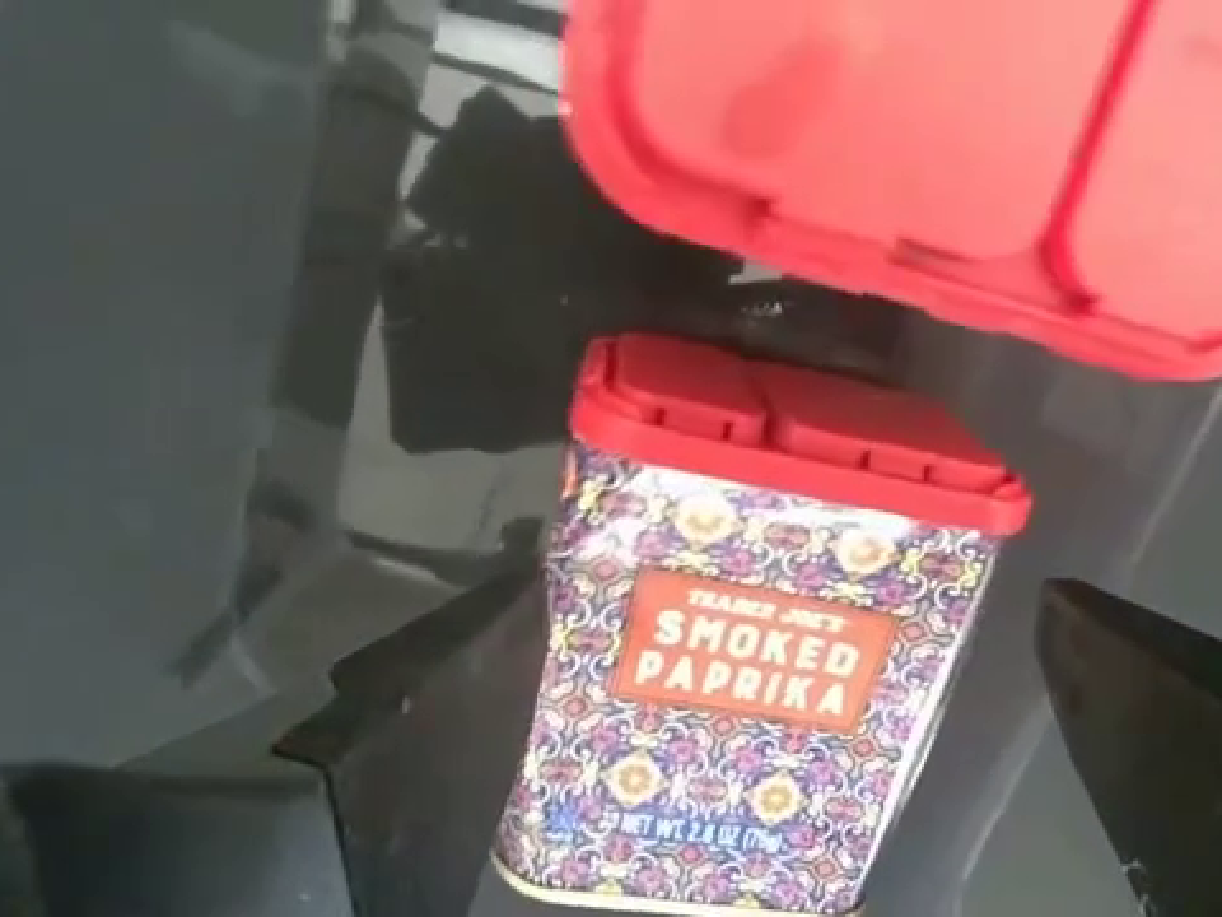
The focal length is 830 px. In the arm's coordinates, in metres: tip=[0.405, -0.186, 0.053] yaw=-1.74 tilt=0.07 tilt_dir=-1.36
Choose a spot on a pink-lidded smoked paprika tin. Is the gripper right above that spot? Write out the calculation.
Pink-lidded smoked paprika tin: at (790, 510)
Where the gripper would land: (804, 595)
Error right in the picture ≈ -0.002 m
Error up in the picture ≈ 0.013 m
Picture right, in the arm's axes = (cos(yaw), sin(yaw)) = (cos(-1.74), sin(-1.74)) = (-0.168, -0.986)
Picture up, in the arm's axes = (-sin(yaw), cos(yaw)) = (0.986, -0.168)
Move = error right × picture right + error up × picture up = -0.002 × (-0.168, -0.986) + 0.013 × (0.986, -0.168) = (0.013, 0.000) m
Target = tip + move = (0.405, -0.186) + (0.013, 0.000) = (0.418, -0.186) m
Distance to move = √(0.013² + 0.000²) = 0.013 m
Lined up (within 0.02 m)? 0.013 < 0.02, so yes
